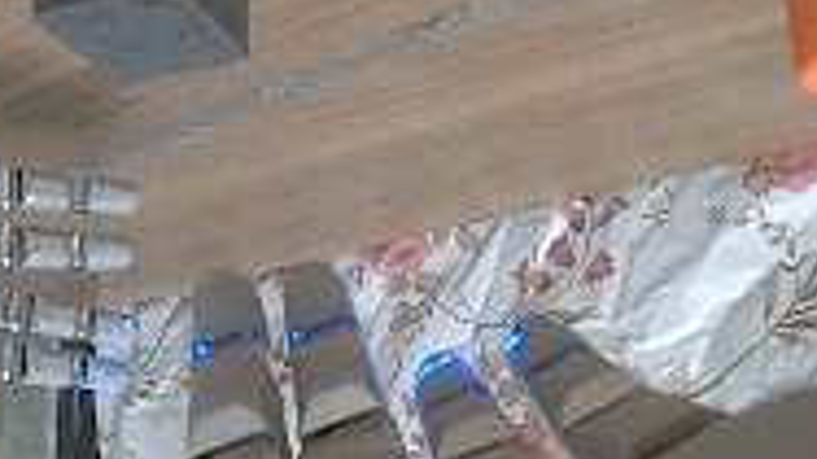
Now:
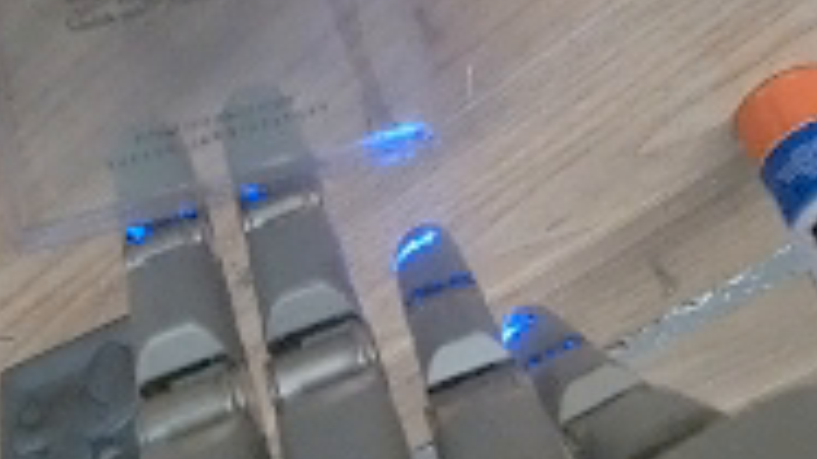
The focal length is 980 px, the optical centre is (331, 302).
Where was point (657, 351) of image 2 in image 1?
out of view
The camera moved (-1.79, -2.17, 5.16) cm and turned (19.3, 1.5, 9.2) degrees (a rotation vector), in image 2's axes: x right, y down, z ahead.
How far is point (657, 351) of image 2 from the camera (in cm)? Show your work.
Match in image 1: out of view, so can't triangulate
Estimated depth ≈ 37.9 cm
